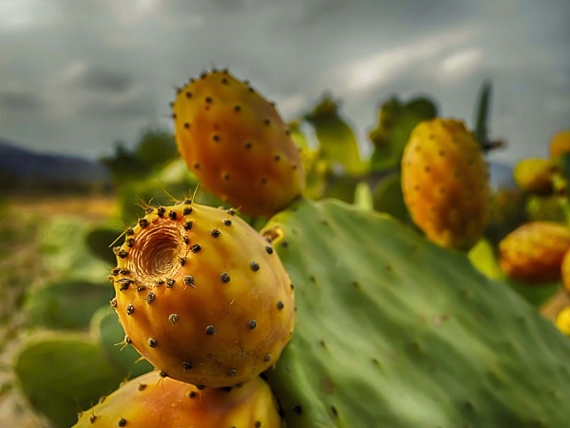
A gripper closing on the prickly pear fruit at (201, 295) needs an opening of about 5.2 centimeters.
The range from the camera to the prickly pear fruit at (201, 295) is 27.4 centimeters.
